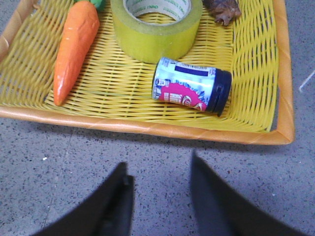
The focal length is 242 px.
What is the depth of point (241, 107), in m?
0.266
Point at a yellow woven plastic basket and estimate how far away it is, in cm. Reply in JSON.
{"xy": [256, 73], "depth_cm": 26.9}
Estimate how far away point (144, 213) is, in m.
0.239
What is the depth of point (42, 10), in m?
0.297
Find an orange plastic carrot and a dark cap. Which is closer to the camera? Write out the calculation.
Orange plastic carrot: at (75, 46), depth ≈ 28.7 cm
Dark cap: at (219, 92), depth ≈ 24.3 cm
Comparison: 24.3 < 28.7
Answer: dark cap
